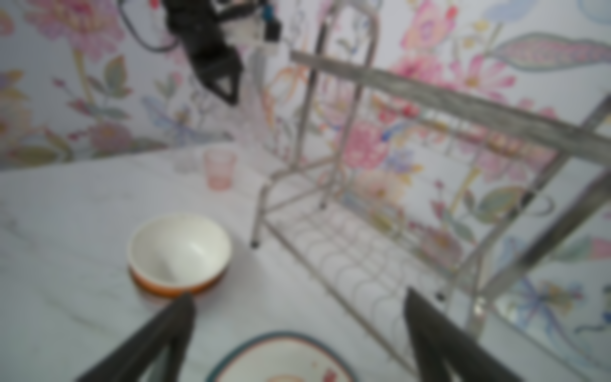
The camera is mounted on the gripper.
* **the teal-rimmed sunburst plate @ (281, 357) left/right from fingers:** Left: 1.8 centimeters
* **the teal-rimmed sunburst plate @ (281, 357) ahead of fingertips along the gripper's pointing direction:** 8.5 centimeters
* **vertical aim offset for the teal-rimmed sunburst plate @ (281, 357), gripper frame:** Down: 22.0 centimeters
